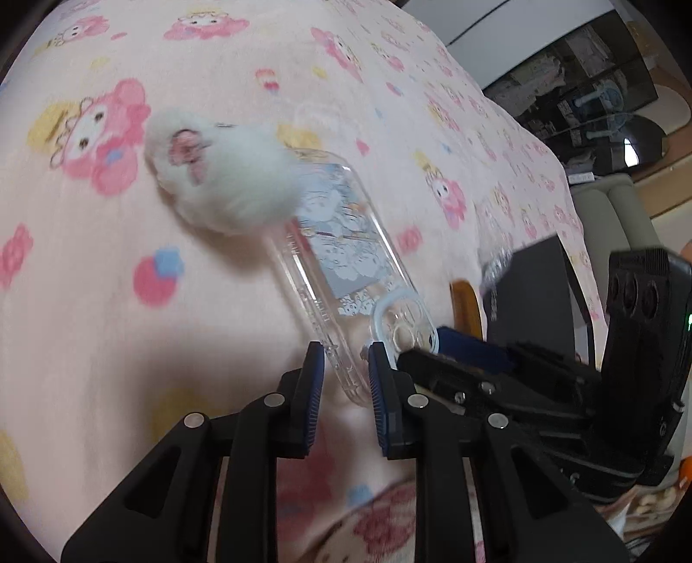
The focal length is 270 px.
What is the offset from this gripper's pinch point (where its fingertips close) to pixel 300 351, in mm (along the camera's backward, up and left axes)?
(-12, -3, 24)

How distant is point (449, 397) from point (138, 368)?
14.6 cm

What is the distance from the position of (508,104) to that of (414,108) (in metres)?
1.770

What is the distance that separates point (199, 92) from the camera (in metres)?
0.130

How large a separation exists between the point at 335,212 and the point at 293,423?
10.5 centimetres

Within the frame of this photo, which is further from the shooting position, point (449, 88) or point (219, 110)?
point (449, 88)

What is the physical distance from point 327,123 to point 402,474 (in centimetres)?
28.1

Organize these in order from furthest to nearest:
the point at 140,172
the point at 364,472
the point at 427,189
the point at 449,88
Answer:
the point at 449,88
the point at 427,189
the point at 364,472
the point at 140,172

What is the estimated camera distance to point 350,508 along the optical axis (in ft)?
0.393

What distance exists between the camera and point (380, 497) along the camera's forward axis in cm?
13.5

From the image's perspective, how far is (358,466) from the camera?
0.137 meters

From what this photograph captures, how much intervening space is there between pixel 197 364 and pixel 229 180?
8.6 cm

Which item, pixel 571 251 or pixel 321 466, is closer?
pixel 321 466

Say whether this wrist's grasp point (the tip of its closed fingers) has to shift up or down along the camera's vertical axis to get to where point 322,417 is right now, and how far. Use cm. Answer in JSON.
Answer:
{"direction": "down", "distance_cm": 4.2}

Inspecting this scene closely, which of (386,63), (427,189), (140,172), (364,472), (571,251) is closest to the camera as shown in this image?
(140,172)

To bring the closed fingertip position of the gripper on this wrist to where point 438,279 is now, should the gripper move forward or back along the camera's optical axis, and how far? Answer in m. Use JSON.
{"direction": "forward", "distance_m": 0.101}

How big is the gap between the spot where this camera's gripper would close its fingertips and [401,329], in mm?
35

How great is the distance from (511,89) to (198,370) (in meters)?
2.140

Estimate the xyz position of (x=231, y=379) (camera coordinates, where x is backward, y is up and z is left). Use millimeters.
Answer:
(-118, -48, 56)

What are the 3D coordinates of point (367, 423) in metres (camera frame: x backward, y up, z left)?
(-0.153, -0.090, -0.015)

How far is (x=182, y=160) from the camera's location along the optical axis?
0.097 m

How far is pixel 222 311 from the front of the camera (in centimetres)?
12.4

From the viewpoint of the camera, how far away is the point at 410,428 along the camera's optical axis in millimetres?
66

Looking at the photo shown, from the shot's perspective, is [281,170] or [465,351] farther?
[465,351]

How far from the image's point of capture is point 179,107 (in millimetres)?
121

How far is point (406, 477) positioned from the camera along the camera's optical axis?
156 millimetres

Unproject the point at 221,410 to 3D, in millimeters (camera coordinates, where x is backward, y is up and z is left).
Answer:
(-110, -63, 60)
